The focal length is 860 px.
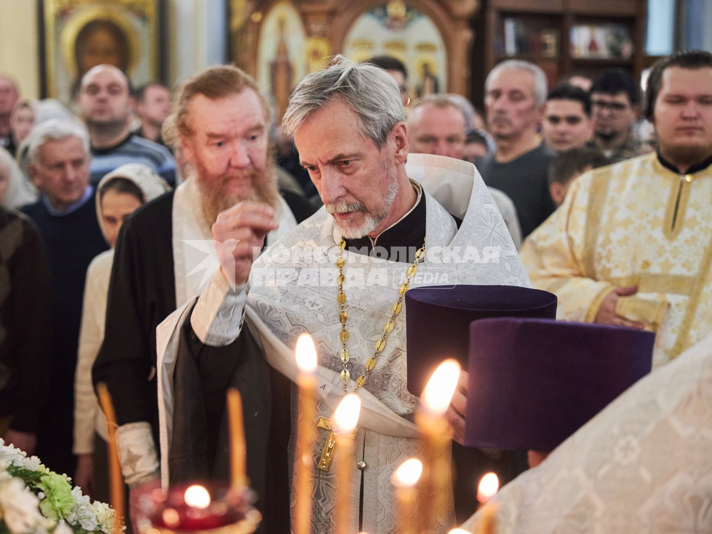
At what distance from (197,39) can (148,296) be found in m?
9.12

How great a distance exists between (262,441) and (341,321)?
0.37m

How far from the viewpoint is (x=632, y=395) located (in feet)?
3.57

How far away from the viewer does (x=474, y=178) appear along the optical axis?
2321mm

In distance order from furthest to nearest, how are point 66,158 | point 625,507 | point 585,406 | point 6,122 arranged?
point 6,122
point 66,158
point 585,406
point 625,507

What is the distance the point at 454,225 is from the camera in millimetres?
2299

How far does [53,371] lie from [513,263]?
88.6 inches

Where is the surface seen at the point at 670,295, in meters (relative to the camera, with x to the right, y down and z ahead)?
(1.10, 0.10, 3.01)

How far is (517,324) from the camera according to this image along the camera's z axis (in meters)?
1.20

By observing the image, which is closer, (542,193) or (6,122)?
(542,193)

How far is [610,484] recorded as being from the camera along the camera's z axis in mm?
1042

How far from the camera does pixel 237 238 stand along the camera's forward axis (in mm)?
1758

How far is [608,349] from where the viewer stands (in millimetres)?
1194

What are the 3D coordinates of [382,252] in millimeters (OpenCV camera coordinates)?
(69, -39, 2236)

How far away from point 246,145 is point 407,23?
24.4 ft

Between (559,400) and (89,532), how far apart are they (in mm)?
709

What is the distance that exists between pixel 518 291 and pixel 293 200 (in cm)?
151

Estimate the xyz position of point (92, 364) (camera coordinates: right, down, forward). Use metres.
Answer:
(-0.92, 0.34, 2.97)

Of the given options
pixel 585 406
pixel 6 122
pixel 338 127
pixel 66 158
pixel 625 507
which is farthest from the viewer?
pixel 6 122

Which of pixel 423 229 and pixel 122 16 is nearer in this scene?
pixel 423 229

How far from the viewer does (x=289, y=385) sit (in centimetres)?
219

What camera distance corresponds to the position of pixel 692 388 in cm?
103

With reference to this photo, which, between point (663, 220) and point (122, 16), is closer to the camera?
point (663, 220)
